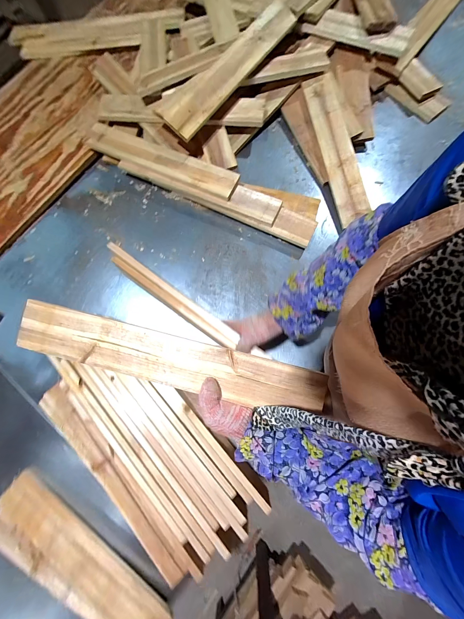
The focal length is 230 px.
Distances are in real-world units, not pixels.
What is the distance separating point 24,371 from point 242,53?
1.001 m

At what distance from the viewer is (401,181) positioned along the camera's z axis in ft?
2.133

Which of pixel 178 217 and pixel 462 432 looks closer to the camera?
pixel 462 432

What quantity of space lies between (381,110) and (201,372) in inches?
34.95

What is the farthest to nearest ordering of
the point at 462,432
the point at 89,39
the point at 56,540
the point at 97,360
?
the point at 89,39 > the point at 56,540 > the point at 97,360 > the point at 462,432

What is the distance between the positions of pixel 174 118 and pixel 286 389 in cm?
72.2

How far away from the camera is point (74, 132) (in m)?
0.768

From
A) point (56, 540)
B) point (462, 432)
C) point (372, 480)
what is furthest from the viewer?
point (56, 540)

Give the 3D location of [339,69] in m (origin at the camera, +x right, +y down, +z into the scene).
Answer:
(0.312, -0.697, 0.676)

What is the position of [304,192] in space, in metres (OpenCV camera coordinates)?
(0.211, -0.339, 0.675)

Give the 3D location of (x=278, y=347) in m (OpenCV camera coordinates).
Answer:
(0.117, 0.095, 0.587)

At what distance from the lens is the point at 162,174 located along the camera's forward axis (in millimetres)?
666

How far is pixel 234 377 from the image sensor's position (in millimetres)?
362

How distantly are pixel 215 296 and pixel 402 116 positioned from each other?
757 mm

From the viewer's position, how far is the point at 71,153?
725 millimetres

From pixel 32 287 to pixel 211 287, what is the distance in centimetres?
50.2

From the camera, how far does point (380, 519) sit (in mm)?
252

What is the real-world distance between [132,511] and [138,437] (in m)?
0.157

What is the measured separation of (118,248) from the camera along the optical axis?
0.562 m

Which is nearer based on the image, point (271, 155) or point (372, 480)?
point (372, 480)

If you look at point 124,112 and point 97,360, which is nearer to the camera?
point 97,360

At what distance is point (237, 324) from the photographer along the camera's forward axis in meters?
0.499

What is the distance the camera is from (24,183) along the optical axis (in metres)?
0.707
